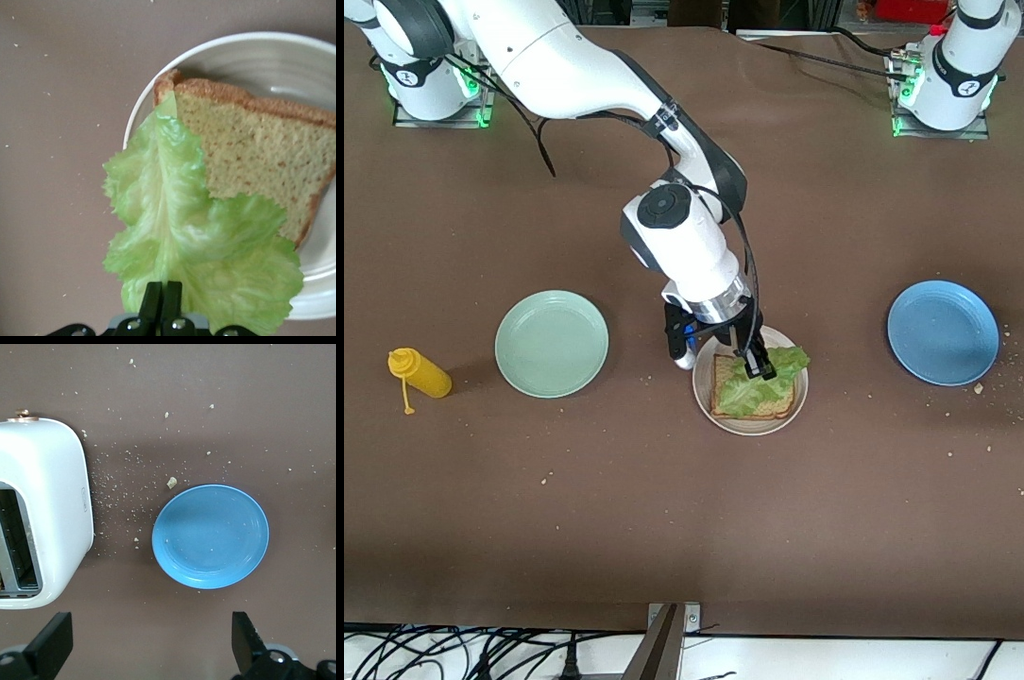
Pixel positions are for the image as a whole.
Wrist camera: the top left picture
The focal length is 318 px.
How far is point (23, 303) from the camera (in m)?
0.49
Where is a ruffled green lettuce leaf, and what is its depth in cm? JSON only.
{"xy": [193, 234], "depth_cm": 15.4}
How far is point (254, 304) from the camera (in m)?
0.16
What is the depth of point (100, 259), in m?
0.35
